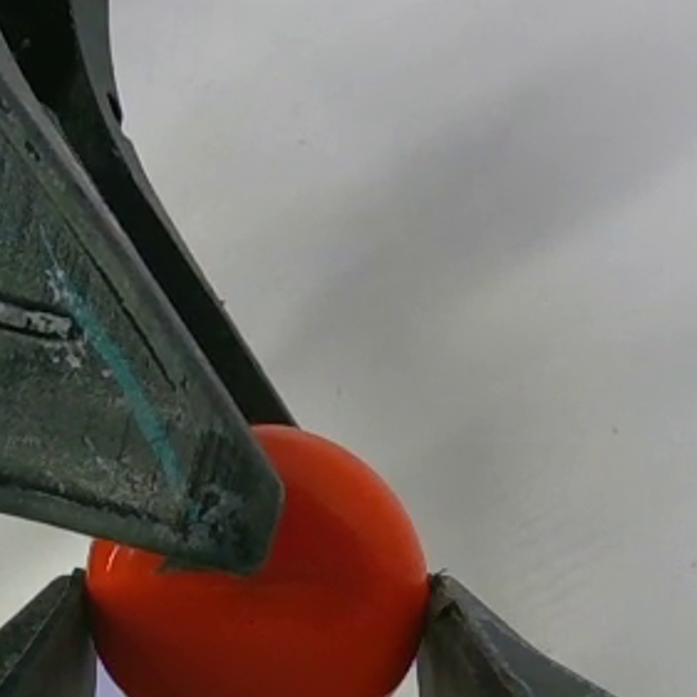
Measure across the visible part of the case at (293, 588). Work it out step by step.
Physical size: about 4.6 cm
Opposite edges: (93, 609), (428, 574)
Apparent size = sqrt((428 - 93)^2 + (609 - 574)^2) = 337 px
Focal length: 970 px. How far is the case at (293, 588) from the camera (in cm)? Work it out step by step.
Depth = focal length * physical size / apparent size = 970 * 4.6 / 337 = 13.2 cm
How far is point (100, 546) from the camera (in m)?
0.134
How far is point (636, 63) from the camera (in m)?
0.268
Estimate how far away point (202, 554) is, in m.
0.117
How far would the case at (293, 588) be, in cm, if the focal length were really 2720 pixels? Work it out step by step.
Depth = focal length * physical size / apparent size = 2720 * 4.6 / 337 = 37.1 cm
